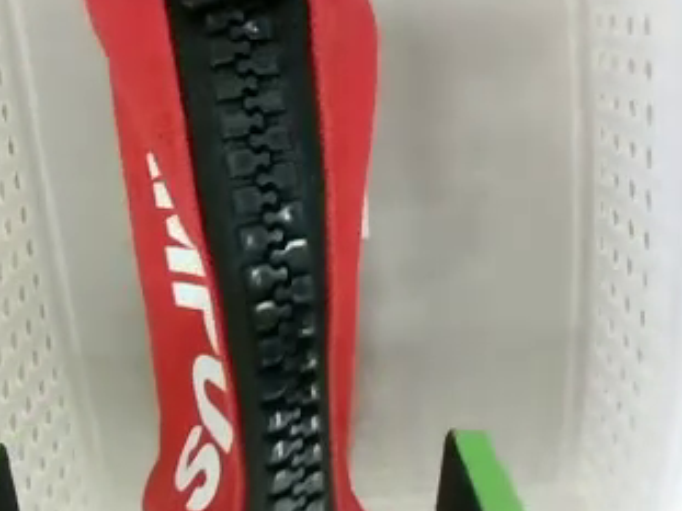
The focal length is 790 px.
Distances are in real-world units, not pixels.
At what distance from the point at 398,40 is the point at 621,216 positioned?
0.293ft

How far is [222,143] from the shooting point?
0.163 m

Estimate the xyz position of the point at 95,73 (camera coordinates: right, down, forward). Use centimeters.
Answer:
(-8.0, -6.0, 24.9)

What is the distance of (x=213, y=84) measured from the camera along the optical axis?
16.1 centimetres

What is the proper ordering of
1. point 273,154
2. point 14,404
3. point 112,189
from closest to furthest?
point 273,154 < point 14,404 < point 112,189

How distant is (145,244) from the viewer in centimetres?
18.3

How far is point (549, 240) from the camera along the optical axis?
0.269m

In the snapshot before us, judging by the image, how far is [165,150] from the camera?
0.166m

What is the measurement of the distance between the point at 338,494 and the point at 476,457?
0.071 meters

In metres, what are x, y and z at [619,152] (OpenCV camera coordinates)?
(0.086, -0.031, 0.234)

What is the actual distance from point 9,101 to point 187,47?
4.28 inches

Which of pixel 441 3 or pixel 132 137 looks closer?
pixel 132 137

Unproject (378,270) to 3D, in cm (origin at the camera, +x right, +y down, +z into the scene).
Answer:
(1.3, 0.5, 27.1)

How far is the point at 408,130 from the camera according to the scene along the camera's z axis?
0.841ft

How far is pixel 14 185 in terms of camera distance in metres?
0.244

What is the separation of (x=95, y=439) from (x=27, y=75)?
14.0 centimetres

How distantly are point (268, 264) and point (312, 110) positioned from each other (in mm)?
34

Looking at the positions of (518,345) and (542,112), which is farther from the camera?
(518,345)

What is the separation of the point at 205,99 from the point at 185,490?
0.362 ft

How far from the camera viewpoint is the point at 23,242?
24.9cm

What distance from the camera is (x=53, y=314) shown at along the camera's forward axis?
0.880 feet

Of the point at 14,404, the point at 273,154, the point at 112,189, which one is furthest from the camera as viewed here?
the point at 112,189

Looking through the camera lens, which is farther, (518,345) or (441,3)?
(518,345)
